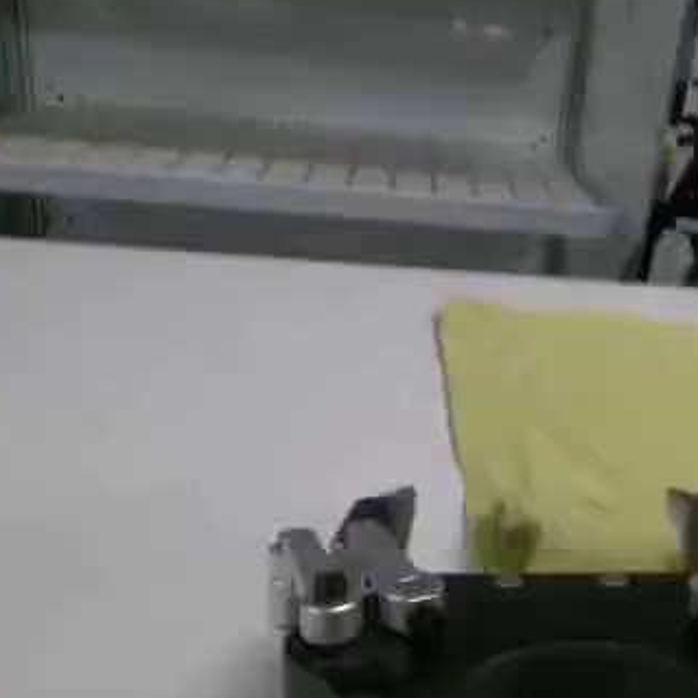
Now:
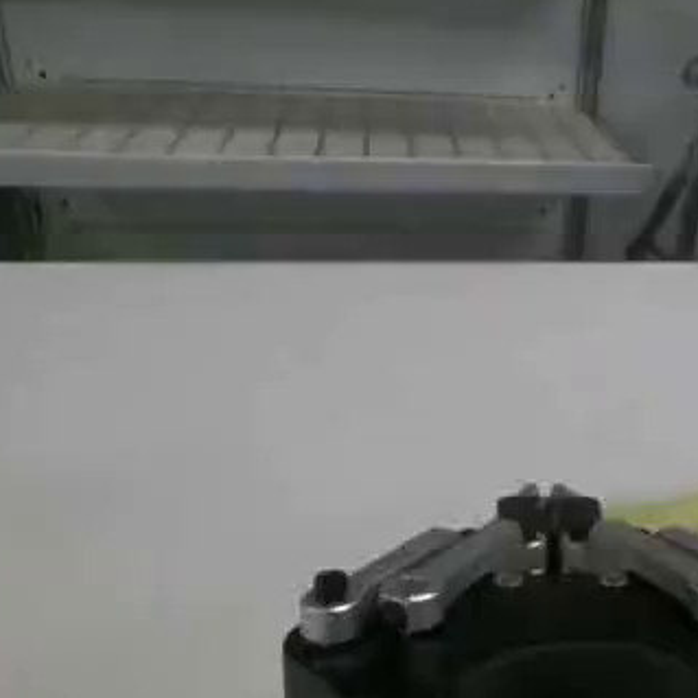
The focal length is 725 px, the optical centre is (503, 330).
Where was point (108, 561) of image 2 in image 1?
[47, 451]
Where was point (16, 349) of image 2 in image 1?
out of view
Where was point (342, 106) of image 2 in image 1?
[336, 143]
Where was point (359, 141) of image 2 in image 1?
[347, 173]
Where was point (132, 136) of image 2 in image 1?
[136, 155]
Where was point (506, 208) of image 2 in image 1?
[486, 249]
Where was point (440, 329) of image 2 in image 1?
[371, 314]
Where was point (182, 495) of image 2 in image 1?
[118, 413]
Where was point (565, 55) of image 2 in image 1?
[549, 110]
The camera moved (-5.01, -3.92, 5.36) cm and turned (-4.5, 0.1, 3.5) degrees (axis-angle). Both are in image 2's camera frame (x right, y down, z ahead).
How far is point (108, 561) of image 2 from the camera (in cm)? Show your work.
Same point in image 1: (47, 451)
Lens distortion: small
Corrected for the turn = (47, 451) rotated by (4.5, -0.1, -3.5) degrees = (57, 420)
Disparity in y = 420 − 561 = -141 px
Pixels from centre = 420 − 330 = 90 px
Depth = (focal length × move down − pixels from centre × move ahead) ÷ disparity = (725 × (-3.92) − 90 × 5.36) ÷ (-141) = (-2842 − 482.4) ÷ (-141) = -3324.4 ÷ (-141) = 23.6 cm
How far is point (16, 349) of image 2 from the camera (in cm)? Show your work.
Same point in image 1: out of view, so can't triangulate
Depth ≈ 34.1 cm
